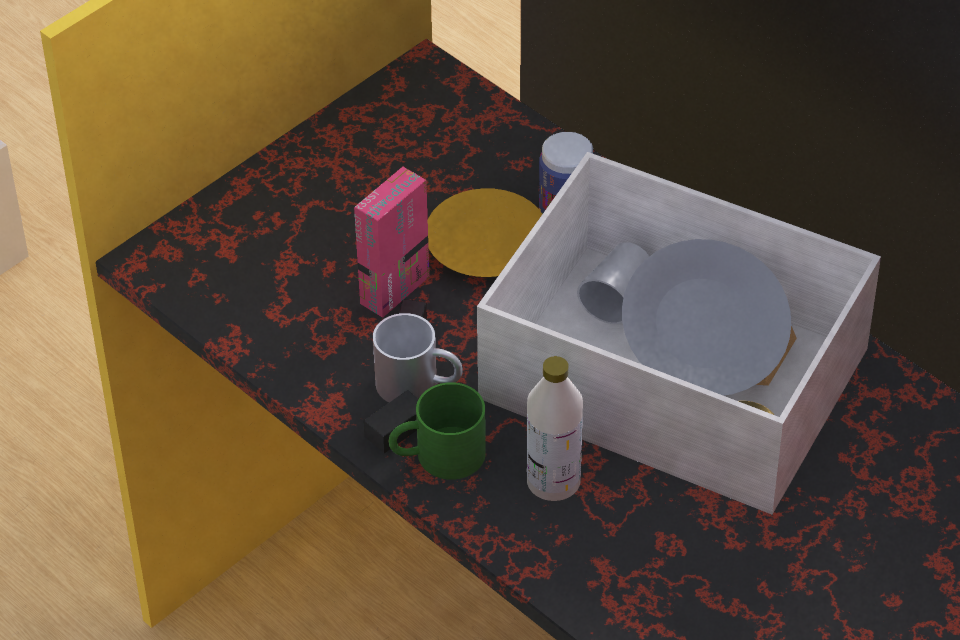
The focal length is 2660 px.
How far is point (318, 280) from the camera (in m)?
3.468
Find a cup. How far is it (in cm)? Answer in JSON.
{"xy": [610, 282], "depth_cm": 335.5}
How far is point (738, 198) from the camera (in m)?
3.820
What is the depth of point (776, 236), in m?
3.308
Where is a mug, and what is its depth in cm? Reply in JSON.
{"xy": [408, 357], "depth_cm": 336.5}
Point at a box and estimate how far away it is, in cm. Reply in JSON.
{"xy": [390, 420], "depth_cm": 326.4}
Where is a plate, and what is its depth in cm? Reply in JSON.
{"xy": [707, 315], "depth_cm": 329.3}
